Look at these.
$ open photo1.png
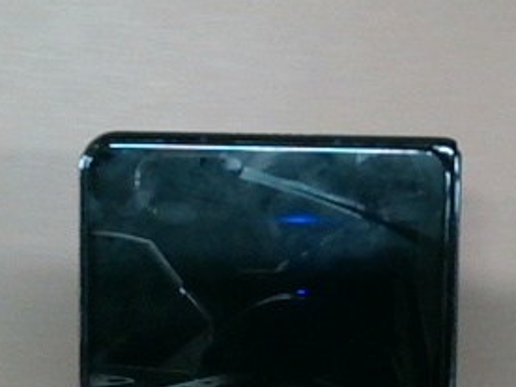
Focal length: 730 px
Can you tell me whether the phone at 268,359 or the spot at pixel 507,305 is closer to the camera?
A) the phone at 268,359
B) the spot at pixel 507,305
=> A)
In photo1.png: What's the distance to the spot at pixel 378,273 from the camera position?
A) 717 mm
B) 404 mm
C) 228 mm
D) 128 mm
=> D)
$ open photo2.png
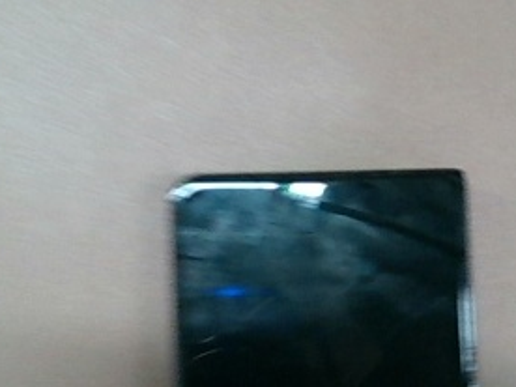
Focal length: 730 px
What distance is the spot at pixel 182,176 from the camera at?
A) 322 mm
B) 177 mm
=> B)
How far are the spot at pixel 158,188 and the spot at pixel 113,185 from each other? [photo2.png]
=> 11 mm
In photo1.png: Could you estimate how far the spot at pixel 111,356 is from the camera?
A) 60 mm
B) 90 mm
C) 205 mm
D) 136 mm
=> D)
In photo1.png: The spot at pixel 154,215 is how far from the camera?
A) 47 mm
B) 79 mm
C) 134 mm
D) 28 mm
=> C)
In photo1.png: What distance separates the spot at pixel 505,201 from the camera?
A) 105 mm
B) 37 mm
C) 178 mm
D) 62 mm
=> C)
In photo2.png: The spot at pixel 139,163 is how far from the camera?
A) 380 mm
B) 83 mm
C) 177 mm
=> C)
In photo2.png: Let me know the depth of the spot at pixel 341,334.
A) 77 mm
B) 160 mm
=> B)
